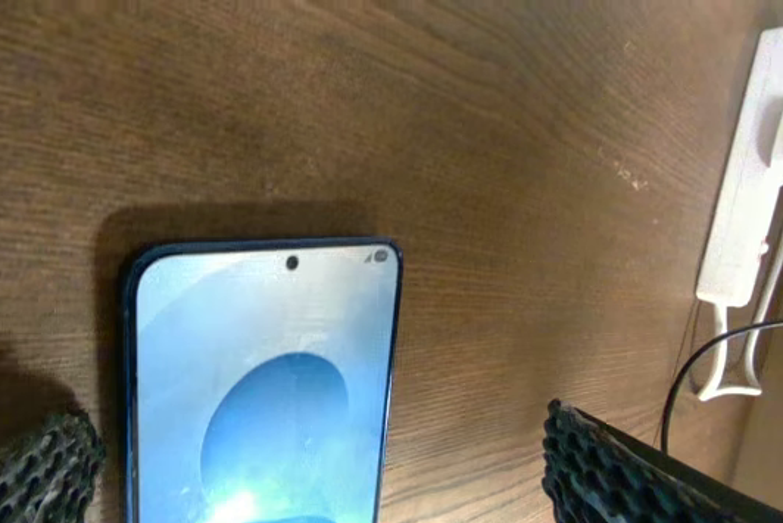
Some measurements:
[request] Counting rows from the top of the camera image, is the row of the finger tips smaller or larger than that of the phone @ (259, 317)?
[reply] larger
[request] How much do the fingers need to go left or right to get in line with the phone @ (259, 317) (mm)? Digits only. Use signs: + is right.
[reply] -14
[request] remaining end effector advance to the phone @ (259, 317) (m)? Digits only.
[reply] 0.022
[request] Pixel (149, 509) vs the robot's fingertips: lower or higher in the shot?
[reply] lower
